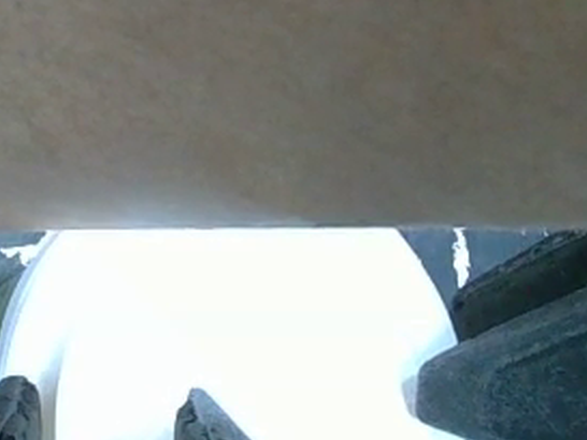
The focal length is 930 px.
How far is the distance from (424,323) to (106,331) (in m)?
0.059

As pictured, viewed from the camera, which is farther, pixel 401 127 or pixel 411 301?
pixel 411 301

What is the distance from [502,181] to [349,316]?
99 mm

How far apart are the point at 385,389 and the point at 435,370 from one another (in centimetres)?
1.1

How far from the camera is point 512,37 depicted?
0.202ft

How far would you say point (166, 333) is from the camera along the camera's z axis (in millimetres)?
152

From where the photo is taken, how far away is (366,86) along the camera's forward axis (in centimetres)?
7.1

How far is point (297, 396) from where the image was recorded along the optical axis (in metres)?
0.161

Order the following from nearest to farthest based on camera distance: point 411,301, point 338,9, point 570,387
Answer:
point 338,9 < point 570,387 < point 411,301

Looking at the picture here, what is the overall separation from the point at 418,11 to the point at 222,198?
0.032 metres

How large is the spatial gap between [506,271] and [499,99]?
0.118 metres

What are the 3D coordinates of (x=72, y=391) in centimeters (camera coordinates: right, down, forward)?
(-3.5, 2.7, 14.3)

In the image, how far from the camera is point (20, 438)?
0.117 meters

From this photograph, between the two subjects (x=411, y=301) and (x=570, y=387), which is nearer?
(x=570, y=387)

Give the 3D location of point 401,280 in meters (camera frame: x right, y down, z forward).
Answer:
(0.018, 0.011, 0.173)

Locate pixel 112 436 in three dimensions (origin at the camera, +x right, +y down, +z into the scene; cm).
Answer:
(-2.9, 3.5, 14.5)

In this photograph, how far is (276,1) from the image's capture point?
0.069 m

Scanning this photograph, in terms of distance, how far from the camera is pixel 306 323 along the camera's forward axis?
163 mm

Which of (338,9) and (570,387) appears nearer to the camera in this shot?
(338,9)

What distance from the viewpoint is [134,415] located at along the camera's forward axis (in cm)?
14.7

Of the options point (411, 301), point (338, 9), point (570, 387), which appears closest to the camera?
point (338, 9)

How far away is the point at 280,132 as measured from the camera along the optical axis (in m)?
0.079
